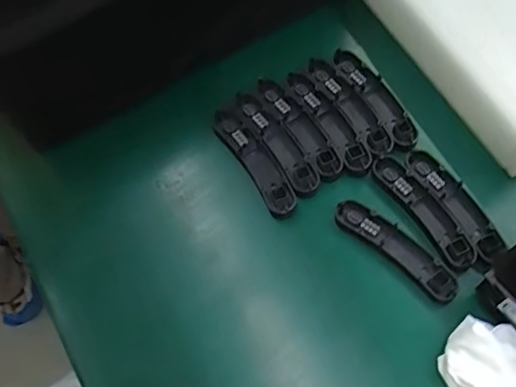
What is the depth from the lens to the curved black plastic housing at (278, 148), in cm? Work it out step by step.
Edges: (239, 94), (314, 191)
Real span parallel to the image plane: about 11.2 cm
Span in the image = sqrt((314 - 239)^2 + (191 - 94)^2) = 123 px
Focal length: about 520 px
Depth = focal length * real span / span in the image = 520 * 11.2 / 123 = 47.3 cm
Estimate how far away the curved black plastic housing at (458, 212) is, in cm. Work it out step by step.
Edges: (411, 152), (496, 254)
Real span parallel to the image plane: about 11.7 cm
Span in the image = sqrt((496 - 411)^2 + (254 - 152)^2) = 133 px
Depth = focal length * real span / span in the image = 520 * 11.7 / 133 = 45.7 cm
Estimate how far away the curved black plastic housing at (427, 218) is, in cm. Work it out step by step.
Edges: (380, 158), (470, 265)
Real span parallel to the image plane: about 12.1 cm
Span in the image = sqrt((470 - 380)^2 + (265 - 158)^2) = 140 px
Depth = focal length * real span / span in the image = 520 * 12.1 / 140 = 44.9 cm
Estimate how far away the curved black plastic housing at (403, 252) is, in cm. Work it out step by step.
Edges: (339, 203), (456, 295)
Real span parallel to the image plane: about 12.5 cm
Span in the image = sqrt((456 - 339)^2 + (295 - 203)^2) = 149 px
Depth = focal length * real span / span in the image = 520 * 12.5 / 149 = 43.6 cm
